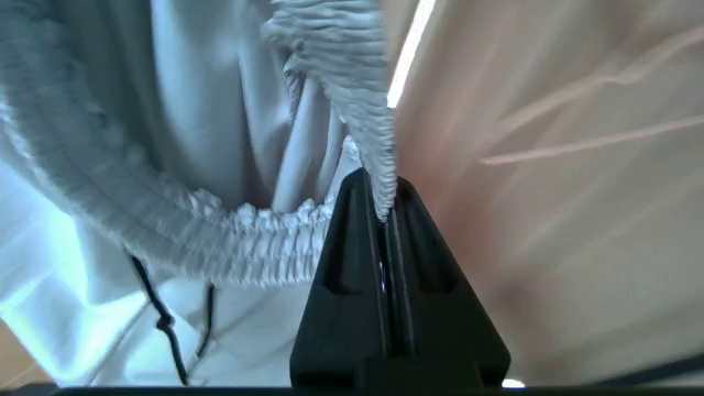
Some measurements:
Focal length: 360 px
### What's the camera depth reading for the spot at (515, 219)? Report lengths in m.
0.75

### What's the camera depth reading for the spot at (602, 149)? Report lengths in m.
0.57

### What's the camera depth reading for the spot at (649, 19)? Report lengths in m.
0.44

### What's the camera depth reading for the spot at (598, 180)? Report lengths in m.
0.60

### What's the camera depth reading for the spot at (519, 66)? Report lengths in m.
0.56

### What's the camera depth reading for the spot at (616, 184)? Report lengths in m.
0.59

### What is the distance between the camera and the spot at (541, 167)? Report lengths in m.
0.64

